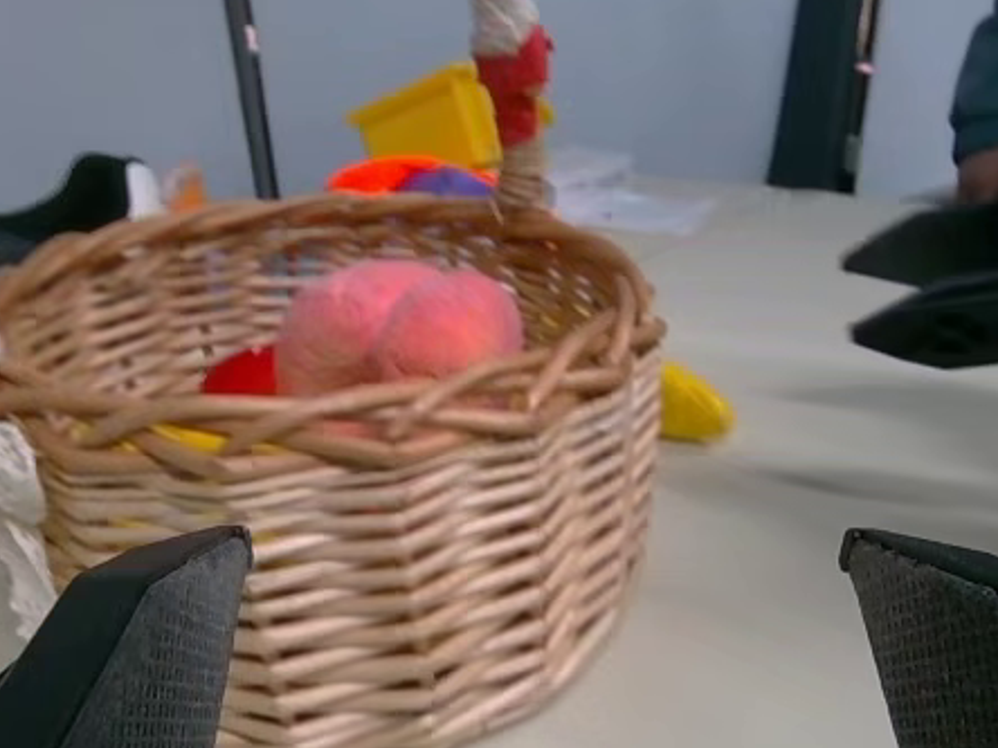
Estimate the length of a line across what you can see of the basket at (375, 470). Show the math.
Physical size ≈ 15.6 cm
Opposite edges: (42, 539), (659, 412)
Apparent size = sqrt((659 - 42)^2 + (539 - 412)^2) = 630 px
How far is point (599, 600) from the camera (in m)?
0.24
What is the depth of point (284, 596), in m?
0.19
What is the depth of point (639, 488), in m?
0.25
